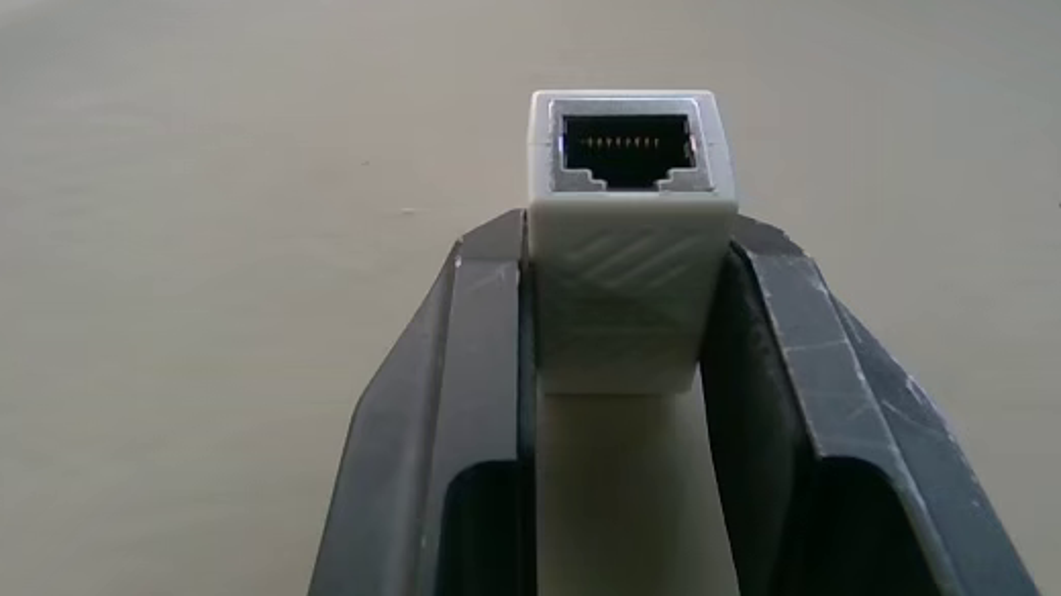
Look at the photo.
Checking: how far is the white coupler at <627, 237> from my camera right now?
In this image, the depth of the white coupler at <627, 237> is roughly 8.1 cm.
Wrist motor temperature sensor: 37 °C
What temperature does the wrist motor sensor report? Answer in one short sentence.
The wrist motor sensor reports 37 °C.
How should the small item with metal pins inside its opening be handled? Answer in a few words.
Grip its sides, avoid the pins.
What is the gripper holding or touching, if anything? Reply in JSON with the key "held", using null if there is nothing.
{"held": "white network cable coupler"}
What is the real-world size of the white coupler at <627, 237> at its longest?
At full length, the white coupler at <627, 237> measures close to 3.5 cm.
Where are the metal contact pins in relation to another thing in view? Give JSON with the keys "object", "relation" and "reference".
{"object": "metal contact pins", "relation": "in", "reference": "rectangular socket"}
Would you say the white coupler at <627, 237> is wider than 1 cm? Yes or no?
yes
